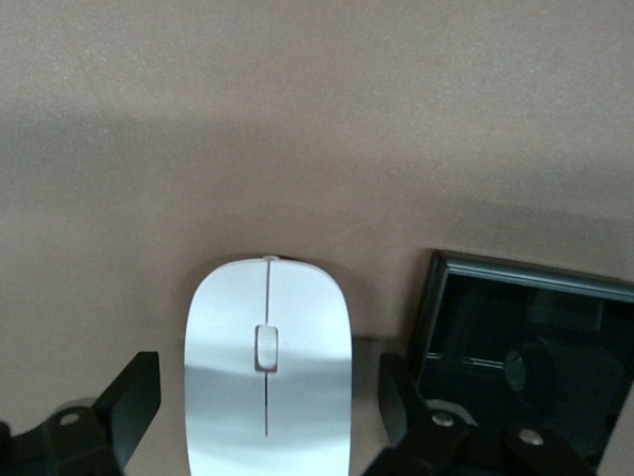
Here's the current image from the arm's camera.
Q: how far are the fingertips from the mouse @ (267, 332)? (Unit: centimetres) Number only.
4.2
